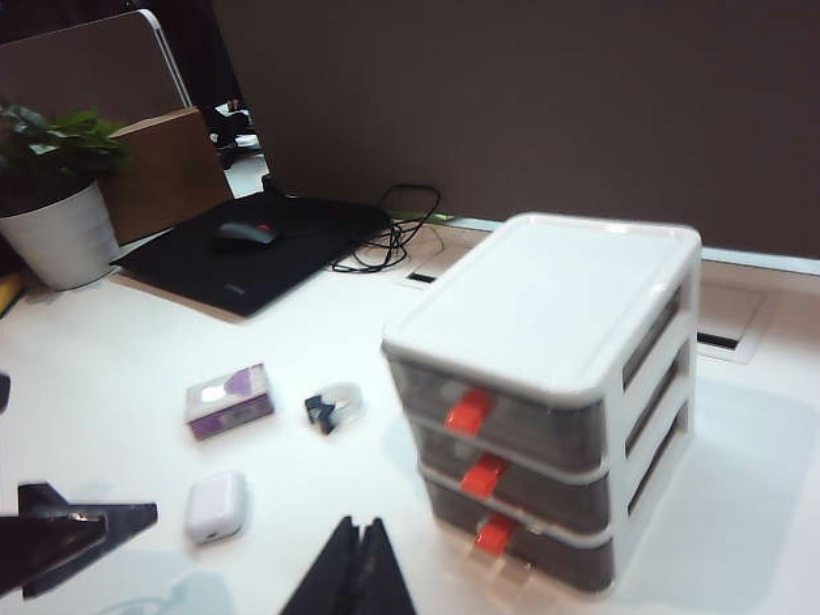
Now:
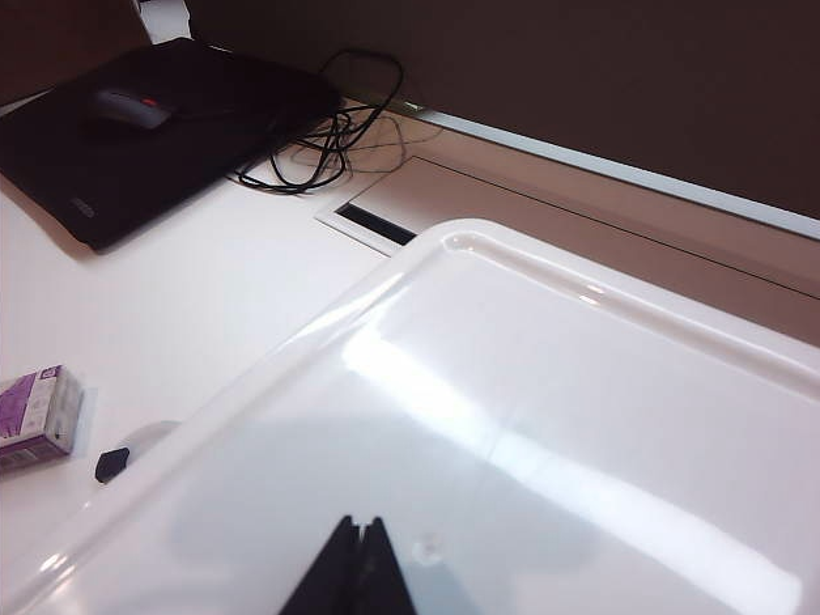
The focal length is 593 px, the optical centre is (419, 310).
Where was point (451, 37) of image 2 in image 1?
[473, 169]
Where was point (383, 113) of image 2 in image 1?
[424, 223]
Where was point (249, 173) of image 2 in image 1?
[339, 263]
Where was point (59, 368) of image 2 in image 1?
[261, 364]
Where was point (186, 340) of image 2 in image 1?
[329, 351]
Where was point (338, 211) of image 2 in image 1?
[407, 277]
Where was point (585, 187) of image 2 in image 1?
hidden
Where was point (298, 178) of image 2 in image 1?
[375, 262]
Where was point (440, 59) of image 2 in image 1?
[465, 184]
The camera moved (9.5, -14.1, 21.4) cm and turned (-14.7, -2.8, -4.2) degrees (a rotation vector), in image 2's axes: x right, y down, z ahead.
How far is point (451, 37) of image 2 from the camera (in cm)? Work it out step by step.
Match in image 1: (473, 169)
Lens distortion: small
Without the rotation = (473, 169) rotated by (14.7, 2.8, 4.2) degrees = (527, -2)
Shift in x = 527 - 451 = 76 px
Pixels from centre = 527 - 419 = 108 px
Depth = (focal length * move right - pixels from centre * move ahead) / shift = (593 * 9.5 - 108 * 21.4) / 76 = (5633.5 - 2311.2) / 76 = 3322.3 / 76 = 43.7 cm
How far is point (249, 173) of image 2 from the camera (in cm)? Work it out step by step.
Match in image 1: (339, 263)
Lens distortion: small
Without the rotation = (339, 263) rotated by (14.7, 2.8, 4.2) degrees = (374, 99)
Shift in x = 374 - 249 = 125 px
Pixels from centre = 374 - 419 = -45 px
Depth = (focal length * move right - pixels from centre * move ahead) / shift = (593 * 9.5 - (-45) * 21.4) / 125 = (5633.5 - (-963)) / 125 = 6596.5 / 125 = 52.8 cm
